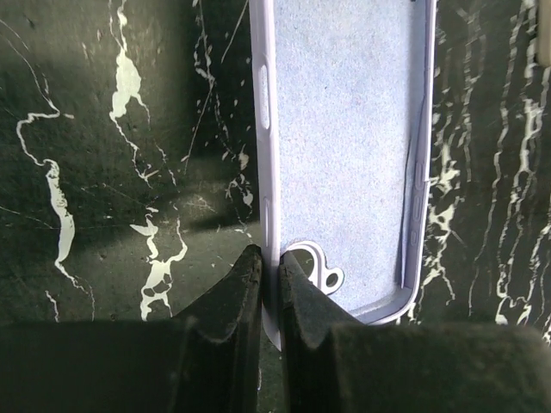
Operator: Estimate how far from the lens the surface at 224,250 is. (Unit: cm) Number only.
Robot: 21.3
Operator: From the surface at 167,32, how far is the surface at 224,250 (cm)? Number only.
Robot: 11.5
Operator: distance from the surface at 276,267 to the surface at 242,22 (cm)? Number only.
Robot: 12.5
